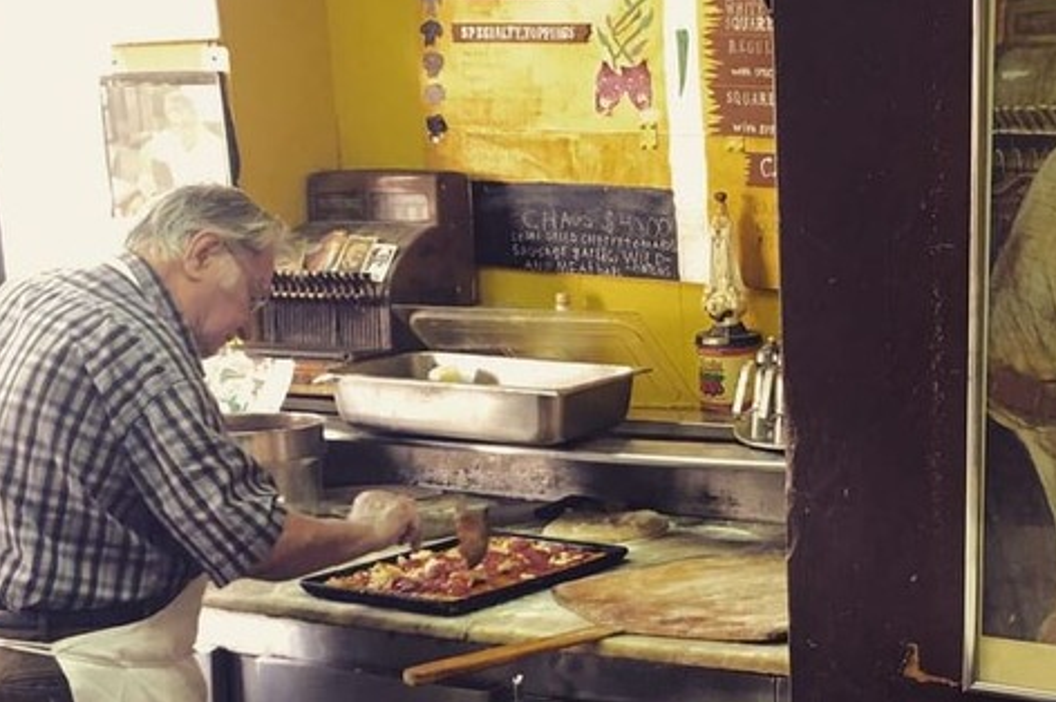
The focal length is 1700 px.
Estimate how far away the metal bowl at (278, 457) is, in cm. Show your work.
Opposite edges: (225, 425), (324, 425)
True size ≈ 20.8 cm
Size in pixels = 324 - 225 = 99 px
Distance = focal length * true size / size in pixels = 1700 * 20.8 / 99 = 357.2 cm
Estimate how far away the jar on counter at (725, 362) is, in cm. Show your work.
Opposite edges: (743, 320), (702, 410)
True size ≈ 21.0 cm
Size in pixels = sqrt((743 - 702)^2 + (410 - 320)^2) = 99 px
Distance = focal length * true size / size in pixels = 1700 * 21.0 / 99 = 360.6 cm
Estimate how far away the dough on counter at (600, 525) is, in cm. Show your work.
Opposite edges: (542, 529), (672, 525)
True size ≈ 26.1 cm
Size in pixels = sqrt((672 - 542)^2 + (529 - 525)^2) = 130 px
Distance = focal length * true size / size in pixels = 1700 * 26.1 / 130 = 341.3 cm
